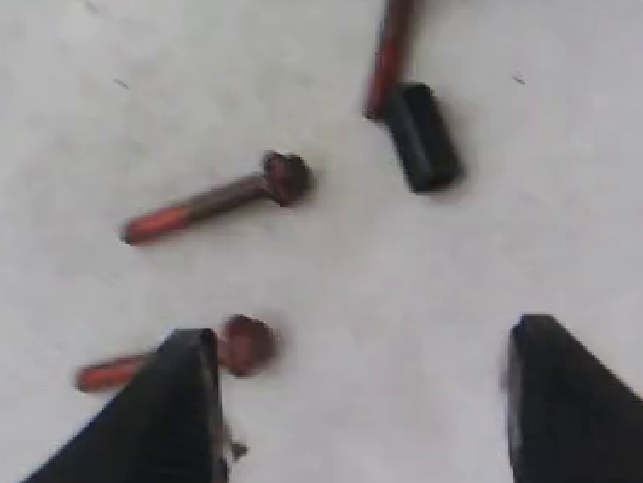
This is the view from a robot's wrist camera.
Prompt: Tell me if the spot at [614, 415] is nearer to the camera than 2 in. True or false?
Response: False.

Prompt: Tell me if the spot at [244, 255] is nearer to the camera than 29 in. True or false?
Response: True.

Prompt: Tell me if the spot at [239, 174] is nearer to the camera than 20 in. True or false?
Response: True.

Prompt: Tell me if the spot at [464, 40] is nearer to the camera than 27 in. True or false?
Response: True.

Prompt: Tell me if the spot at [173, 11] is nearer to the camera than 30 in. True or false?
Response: True.

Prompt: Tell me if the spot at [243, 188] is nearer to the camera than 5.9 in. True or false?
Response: False.

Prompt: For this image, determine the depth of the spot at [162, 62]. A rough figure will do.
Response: ~13 in.

